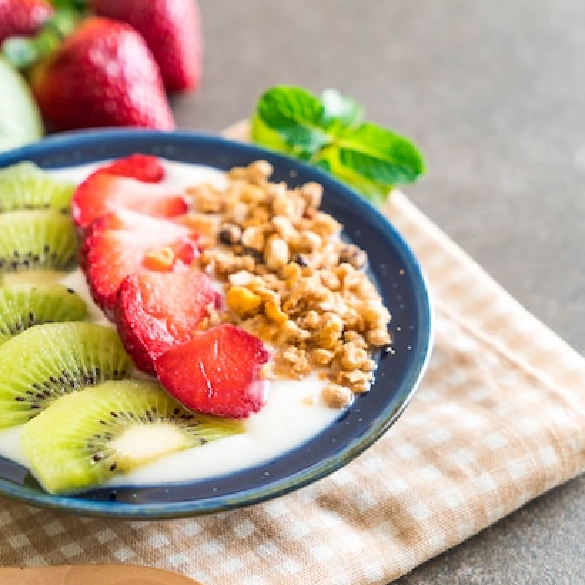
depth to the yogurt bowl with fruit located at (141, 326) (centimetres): 40.9
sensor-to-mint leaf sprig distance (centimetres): 50.4
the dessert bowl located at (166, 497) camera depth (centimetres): 38.4
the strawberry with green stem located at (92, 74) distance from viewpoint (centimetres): 54.0
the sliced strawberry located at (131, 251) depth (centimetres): 43.4
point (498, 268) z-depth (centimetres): 51.3
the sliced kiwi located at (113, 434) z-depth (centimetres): 39.4
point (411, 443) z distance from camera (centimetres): 43.9
